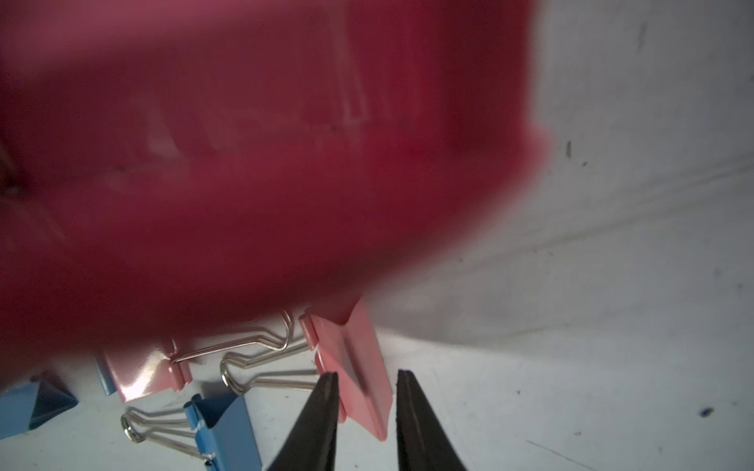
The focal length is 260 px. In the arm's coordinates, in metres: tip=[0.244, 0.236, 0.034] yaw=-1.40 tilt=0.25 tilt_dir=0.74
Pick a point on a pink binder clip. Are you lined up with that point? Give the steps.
Pink binder clip: pixel (350, 350)
Going straight down, the gripper lands at: (374, 359)
Offset right in the image: about -0.009 m
Offset up in the image: about 0.006 m
Image right, in the arm's axes = (cos(yaw), sin(yaw)) = (cos(-1.40), sin(-1.40)) = (0.170, -0.985)
Image up, in the arm's axes = (-sin(yaw), cos(yaw)) = (0.985, 0.170)
Move = offset right * image right + offset up * image up = -0.009 * (0.170, -0.985) + 0.006 * (0.985, 0.170) = (0.004, 0.010) m
Target = tip + move = (0.244, 0.236) + (0.004, 0.010) = (0.248, 0.246) m
Length of the move = sqrt(0.004^2 + 0.010^2) = 0.011 m
Lined up (within 0.02 m)? 0.011 < 0.02, so yes
